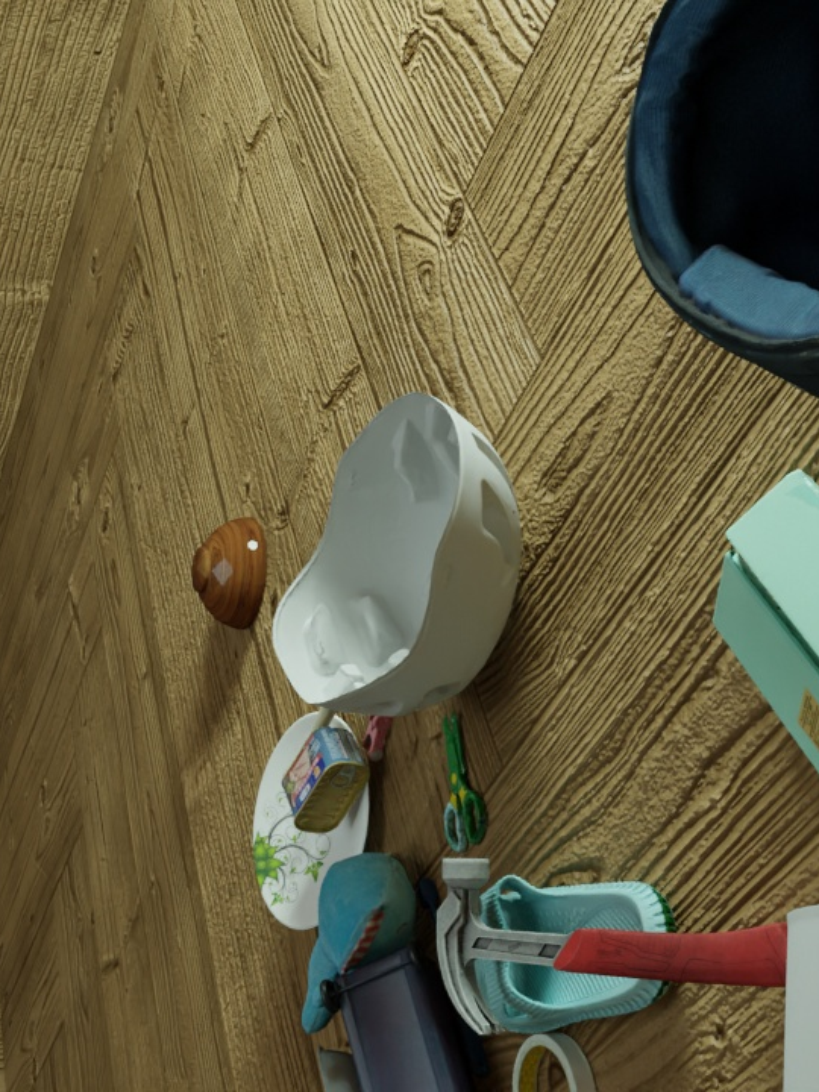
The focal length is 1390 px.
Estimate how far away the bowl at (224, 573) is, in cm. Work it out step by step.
Edges: (239, 517), (239, 630)
Actual size across the line of sight ≈ 14.7 cm
Size in pixels = 630 − 517 = 113 px
Distance from the camera = focal length × actual size ÷ size in pixels = 1390 × 14.7 ÷ 113 = 180.8 cm
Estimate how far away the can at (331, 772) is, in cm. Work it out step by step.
Edges: (355, 735), (295, 826)
Actual size across the line of sight ≈ 11.1 cm
Size in pixels = √((355 − 295)² + (826 − 735)²) = 109 px
Distance from the camera = focal length × actual size ÷ size in pixels = 1390 × 11.1 ÷ 109 = 141.6 cm
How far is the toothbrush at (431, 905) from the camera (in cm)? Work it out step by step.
Edges: (426, 876), (483, 1089)
Actual size across the line of sight ≈ 19.7 cm
Size in pixels = √((483 − 426)² + (1089 − 876)²) = 220 px
Distance from the camera = focal length × actual size ÷ size in pixels = 1390 × 19.7 ÷ 220 = 124.5 cm
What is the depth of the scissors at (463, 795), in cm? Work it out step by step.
Edges: (457, 714), (458, 853)
Actual size across the line of sight ≈ 12.7 cm
Size in pixels = √((458 − 457)² + (853 − 714)²) = 139 px
Distance from the camera = focal length × actual size ÷ size in pixels = 1390 × 12.7 ÷ 139 = 127.0 cm
